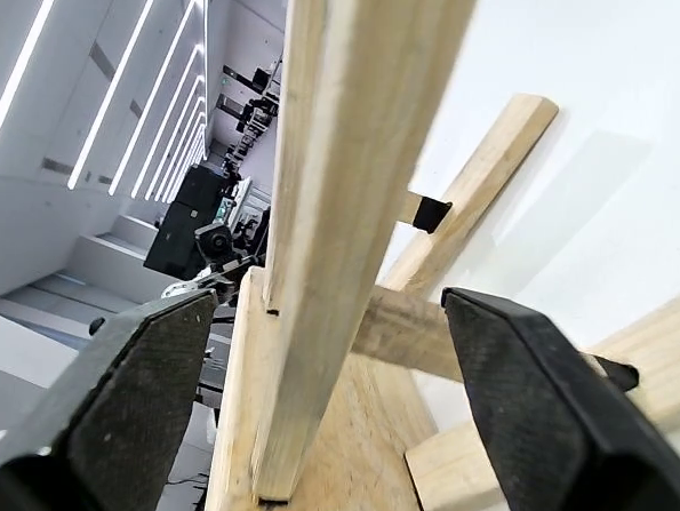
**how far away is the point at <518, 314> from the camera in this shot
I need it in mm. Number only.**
71

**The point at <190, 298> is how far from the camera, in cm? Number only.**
8.6

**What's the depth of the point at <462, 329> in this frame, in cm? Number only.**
8.8

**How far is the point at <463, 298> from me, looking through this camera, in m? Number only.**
0.089

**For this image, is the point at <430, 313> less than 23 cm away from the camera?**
Yes.

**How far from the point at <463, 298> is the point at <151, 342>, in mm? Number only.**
73

